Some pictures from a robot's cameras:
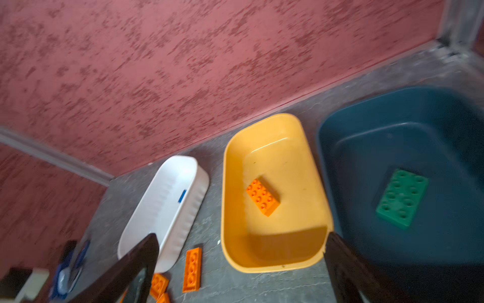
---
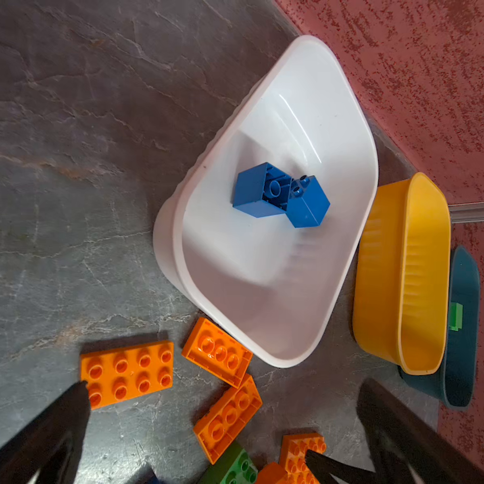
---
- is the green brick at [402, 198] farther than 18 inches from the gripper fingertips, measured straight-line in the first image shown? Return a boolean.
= false
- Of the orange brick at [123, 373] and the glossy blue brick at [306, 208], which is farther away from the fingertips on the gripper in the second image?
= glossy blue brick
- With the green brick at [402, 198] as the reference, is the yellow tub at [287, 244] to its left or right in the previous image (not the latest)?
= left
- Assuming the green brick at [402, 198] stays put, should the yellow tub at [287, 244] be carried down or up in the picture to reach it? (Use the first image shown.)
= up
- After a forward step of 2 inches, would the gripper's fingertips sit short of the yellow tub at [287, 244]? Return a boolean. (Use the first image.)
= true
